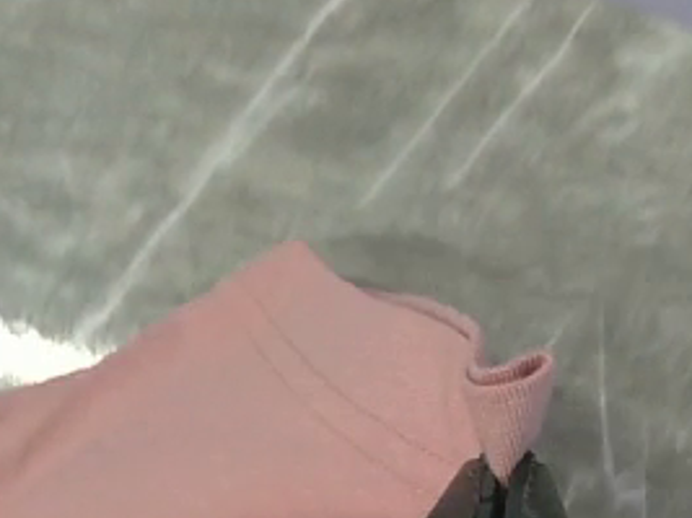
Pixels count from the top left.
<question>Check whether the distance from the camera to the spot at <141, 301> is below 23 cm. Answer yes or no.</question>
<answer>No</answer>
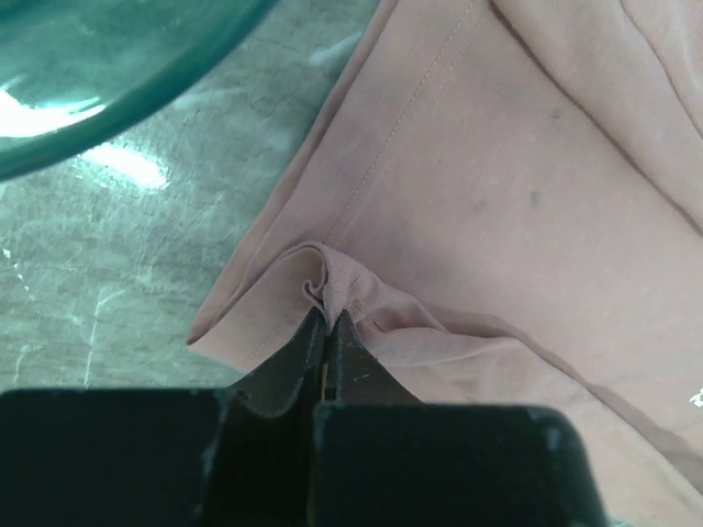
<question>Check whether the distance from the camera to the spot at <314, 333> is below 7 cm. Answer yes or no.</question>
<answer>No</answer>
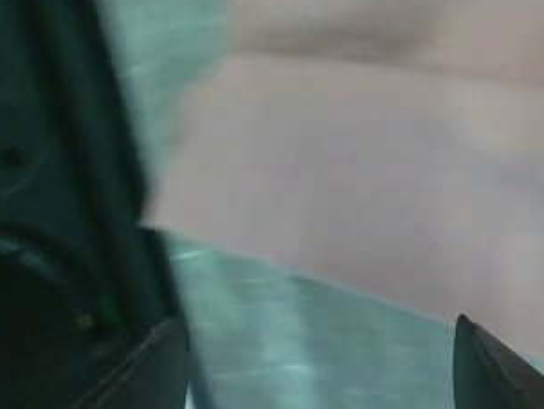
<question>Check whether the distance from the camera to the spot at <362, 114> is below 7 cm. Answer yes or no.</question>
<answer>No</answer>
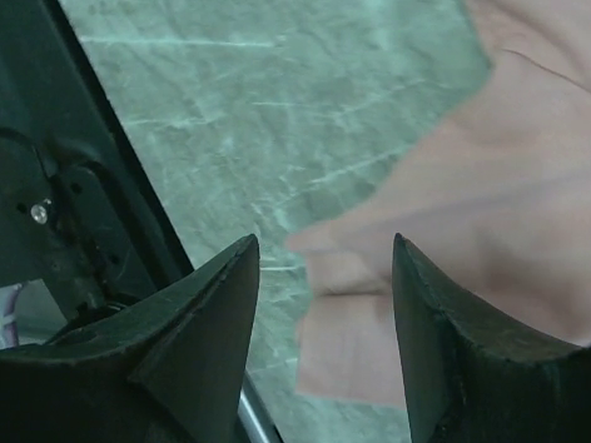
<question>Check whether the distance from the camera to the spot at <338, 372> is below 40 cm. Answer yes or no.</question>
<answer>Yes</answer>
